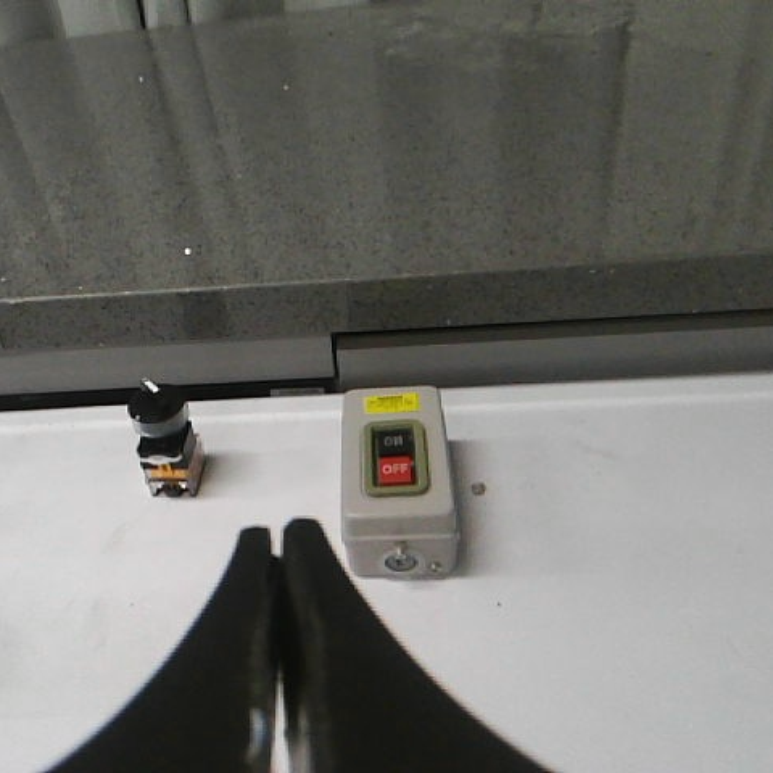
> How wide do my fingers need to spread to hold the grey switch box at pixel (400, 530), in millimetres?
56 millimetres
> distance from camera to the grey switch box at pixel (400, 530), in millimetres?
401 millimetres
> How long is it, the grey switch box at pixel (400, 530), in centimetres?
10.8 centimetres
